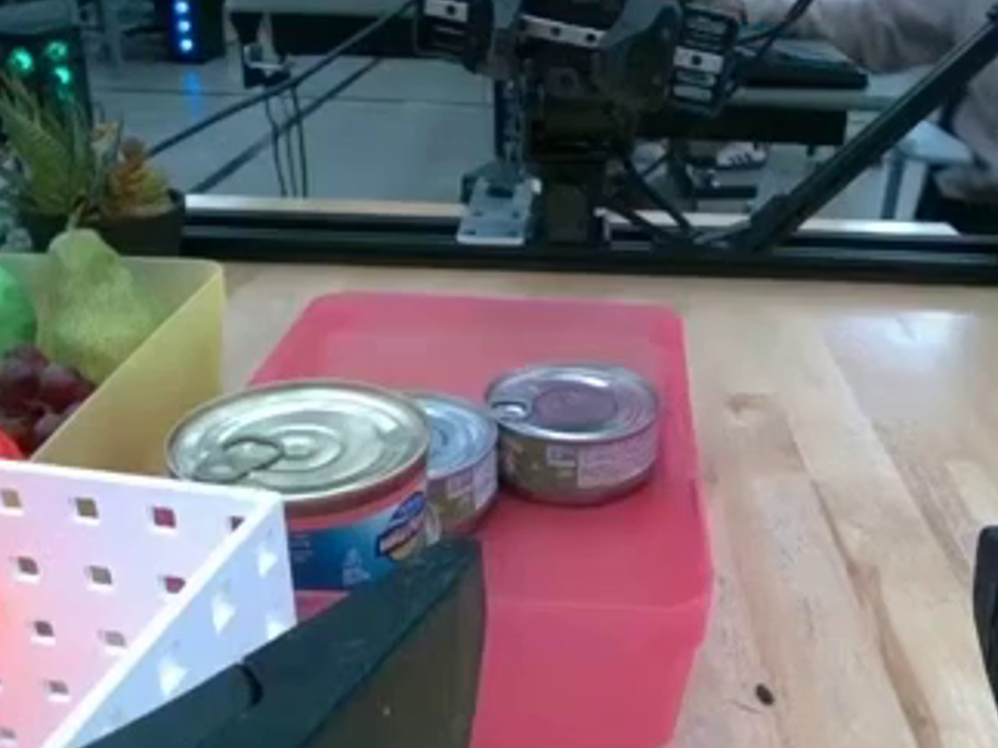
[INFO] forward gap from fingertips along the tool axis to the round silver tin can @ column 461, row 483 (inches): 11.3
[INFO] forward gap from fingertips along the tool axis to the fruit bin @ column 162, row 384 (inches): 13.3
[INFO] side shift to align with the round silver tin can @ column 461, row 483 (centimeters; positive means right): -8.3
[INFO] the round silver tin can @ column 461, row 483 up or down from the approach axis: down
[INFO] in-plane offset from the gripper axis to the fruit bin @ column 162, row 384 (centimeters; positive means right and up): (-22.9, -10.0)
